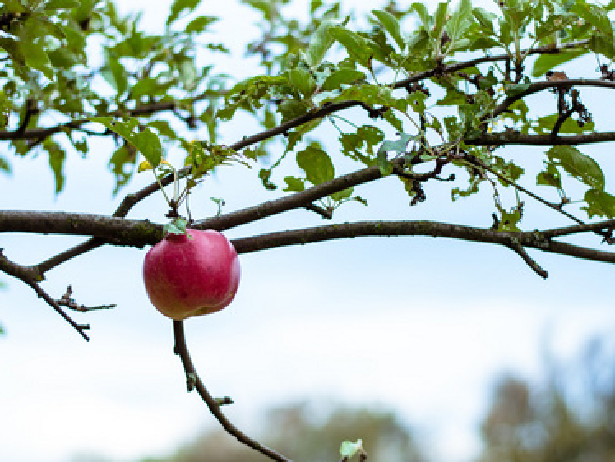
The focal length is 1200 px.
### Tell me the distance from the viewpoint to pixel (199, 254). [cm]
92.0 cm

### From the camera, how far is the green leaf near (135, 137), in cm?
90.1 cm

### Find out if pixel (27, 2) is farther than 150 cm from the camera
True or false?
false

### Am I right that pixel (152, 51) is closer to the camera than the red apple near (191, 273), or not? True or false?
false

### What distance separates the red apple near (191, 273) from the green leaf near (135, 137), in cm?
11.2 cm

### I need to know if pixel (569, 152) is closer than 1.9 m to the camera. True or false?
true

